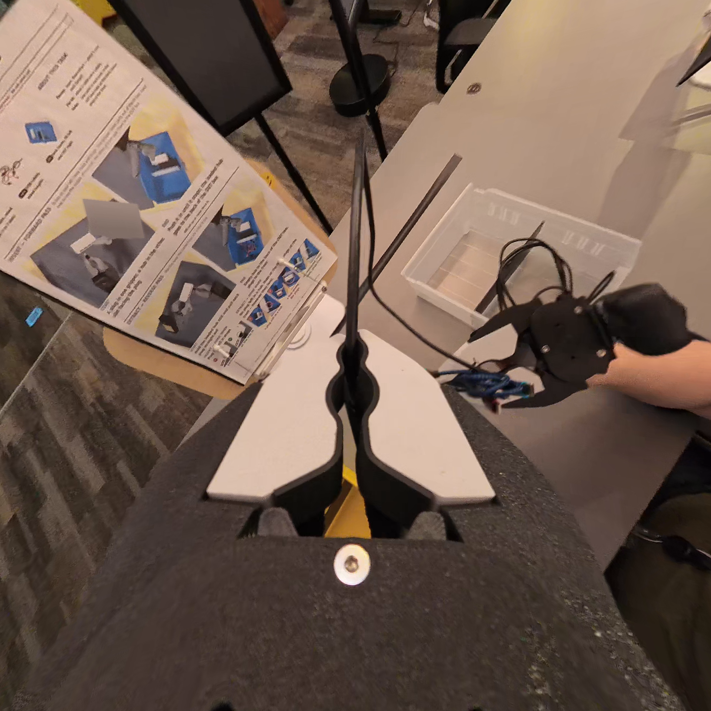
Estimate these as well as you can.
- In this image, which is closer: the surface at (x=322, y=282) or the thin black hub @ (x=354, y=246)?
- The thin black hub @ (x=354, y=246)
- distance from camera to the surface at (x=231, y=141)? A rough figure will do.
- 216 cm
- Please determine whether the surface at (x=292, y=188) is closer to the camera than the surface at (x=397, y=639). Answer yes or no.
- No
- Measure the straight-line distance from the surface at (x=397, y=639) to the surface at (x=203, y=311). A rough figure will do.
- 48 cm
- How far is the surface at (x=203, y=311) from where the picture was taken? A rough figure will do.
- 45 cm
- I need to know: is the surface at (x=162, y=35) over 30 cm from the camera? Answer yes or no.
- Yes
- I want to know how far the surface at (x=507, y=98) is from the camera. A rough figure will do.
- 72 cm
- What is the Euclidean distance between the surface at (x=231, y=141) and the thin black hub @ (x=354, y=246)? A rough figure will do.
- 268 cm
